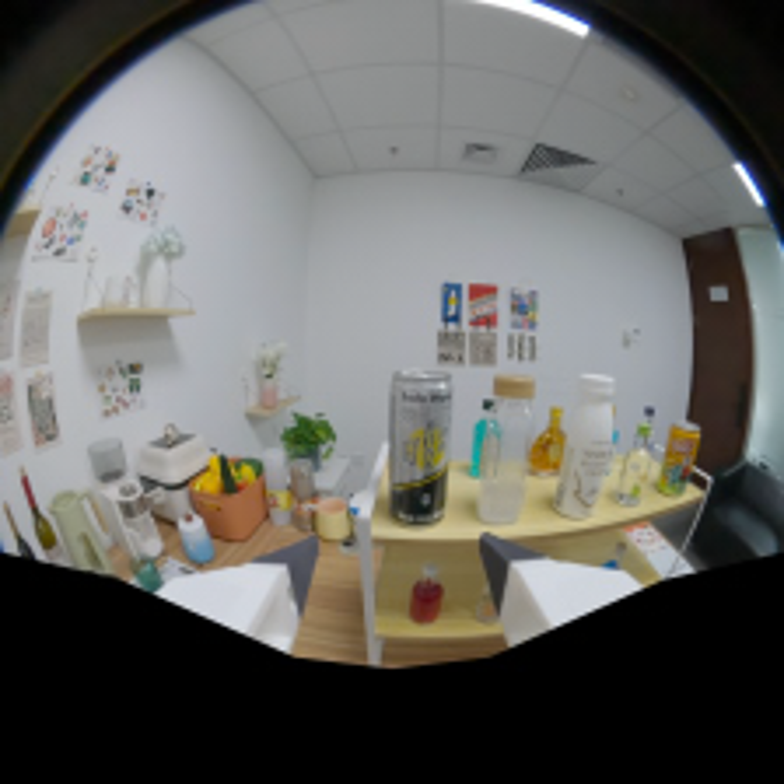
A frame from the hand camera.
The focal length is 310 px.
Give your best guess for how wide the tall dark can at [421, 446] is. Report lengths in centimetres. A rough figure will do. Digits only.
5
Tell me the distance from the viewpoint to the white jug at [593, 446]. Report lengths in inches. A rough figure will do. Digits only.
10
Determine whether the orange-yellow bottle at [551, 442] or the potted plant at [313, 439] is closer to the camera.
orange-yellow bottle
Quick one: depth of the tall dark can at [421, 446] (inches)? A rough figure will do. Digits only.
10
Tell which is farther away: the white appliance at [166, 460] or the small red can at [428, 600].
white appliance
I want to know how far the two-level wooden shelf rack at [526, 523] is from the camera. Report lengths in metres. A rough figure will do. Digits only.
0.27
